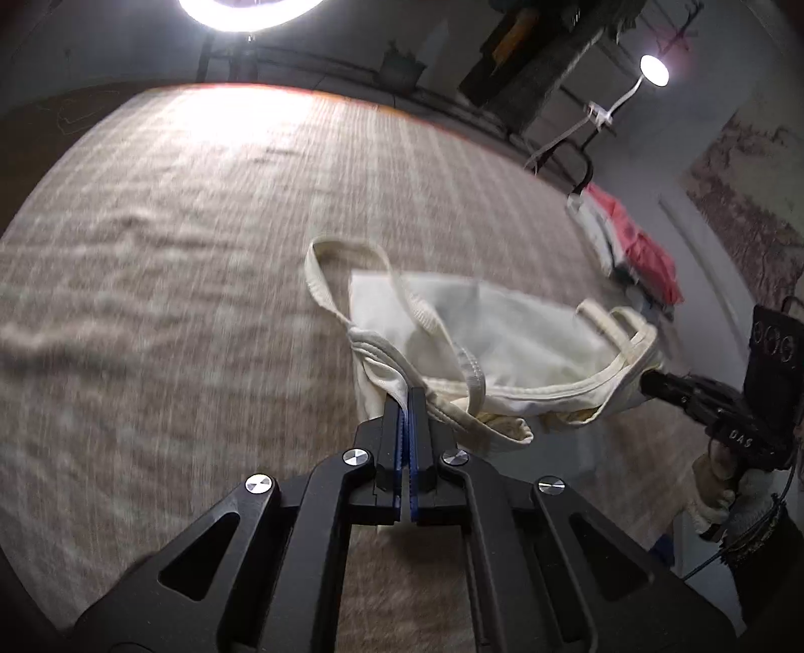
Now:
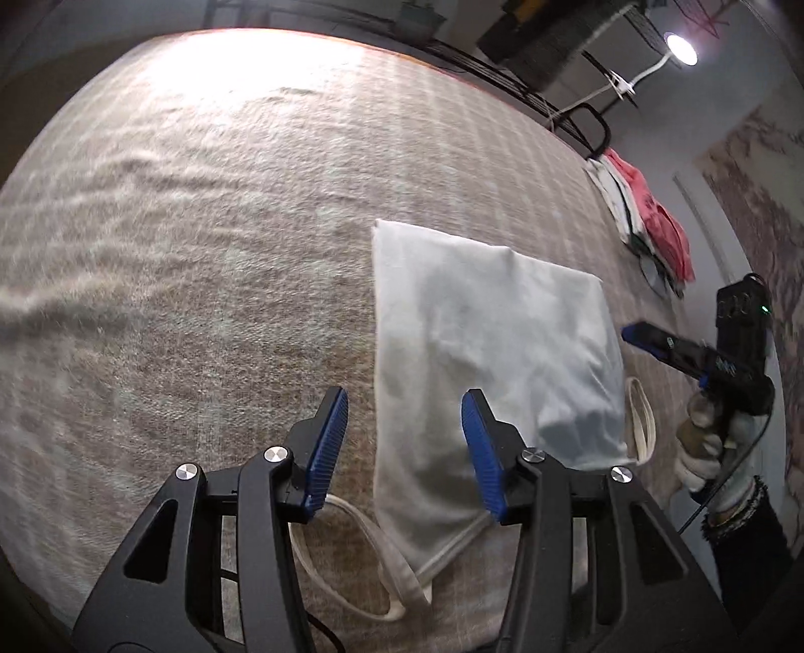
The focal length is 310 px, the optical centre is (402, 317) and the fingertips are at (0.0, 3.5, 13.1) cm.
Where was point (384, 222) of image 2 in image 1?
[361, 279]
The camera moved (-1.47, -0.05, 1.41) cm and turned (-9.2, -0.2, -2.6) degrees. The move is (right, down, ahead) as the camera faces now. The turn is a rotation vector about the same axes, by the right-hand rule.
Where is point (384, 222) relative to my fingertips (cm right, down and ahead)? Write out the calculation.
Same point in image 1: (361, 279)
Lens distortion: small
Corrected for the turn = (361, 279) rotated by (9.2, 0.2, 2.6) degrees = (364, 225)
Shift in x = 364 - 384 = -20 px
Pixels from centre = 364 - 402 = -38 px
Depth = (focal length × move right - pixels from centre × move ahead) / shift = (310 × (-1.47) - (-38) × 1.41) / (-20) = (-455.7 - (-53.58)) / (-20) = -402.12 / (-20) = 20.1 cm
Right of the camera = (x - centre x) × depth / focal length = (384 - 402) × 20.1 / 310 = -1.2 cm
Down from the camera = (y - centre y) × depth / focal length = (222 - 317) × 20.1 / 310 = -6.2 cm
From the fingertips = (right, down, depth) - fingertips = (-1.2, -6.2, 20.1) - (0.0, 3.5, 13.1) = (-1.2, -9.7, 7.0) cm
If I closed now, would that point be between the fingertips? no
